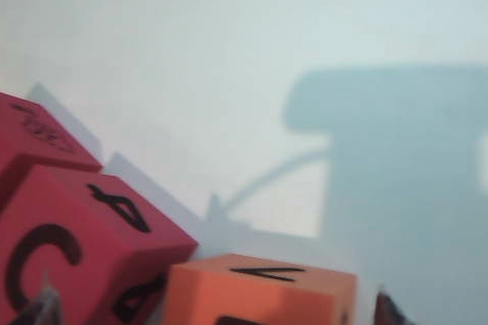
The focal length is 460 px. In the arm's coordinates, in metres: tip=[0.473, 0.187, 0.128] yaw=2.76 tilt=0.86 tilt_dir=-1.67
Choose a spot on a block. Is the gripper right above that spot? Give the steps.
Block: at (240, 313)
Going straight down, the gripper lands at: (268, 289)
Offset right in the image ~ -0.008 m
Offset up in the image ~ -0.007 m
Image right, in the arm's axes = (cos(yaw), sin(yaw)) = (cos(2.76), sin(2.76)) = (-0.928, 0.372)
Image up, in the arm's axes = (-sin(yaw), cos(yaw)) = (-0.372, -0.928)
Move = offset right * image right + offset up * image up = -0.008 * (-0.928, 0.372) + (-0.007) * (-0.372, -0.928) = (0.010, 0.004) m
New position = tip + move = (0.473, 0.187) + (0.010, 0.004) = (0.483, 0.191) m
Length of the move = sqrt(0.010**2 + 0.004**2) = 0.011 m
Lined up (within 0.02 m)? 0.011 < 0.02, so yes
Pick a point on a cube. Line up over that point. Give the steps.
Cube: at (74, 231)
Going straight down, the gripper lands at: (268, 289)
Offset right in the image ~ -0.067 m
Offset up in the image ~ 0.015 m
Image right, in the arm's axes = (cos(yaw), sin(yaw)) = (cos(2.76), sin(2.76)) = (-0.928, 0.372)
Image up, in the arm's axes = (-sin(yaw), cos(yaw)) = (-0.372, -0.928)
Move = offset right * image right + offset up * image up = -0.067 * (-0.928, 0.372) + 0.015 * (-0.372, -0.928) = (0.057, -0.039) m
New position = tip + move = (0.473, 0.187) + (0.057, -0.039) = (0.530, 0.148) m
Length of the move = sqrt(0.057**2 + (-0.039)**2) = 0.069 m
Lined up before the move (within 0.02 m)? 0.069 >= 0.02, so no
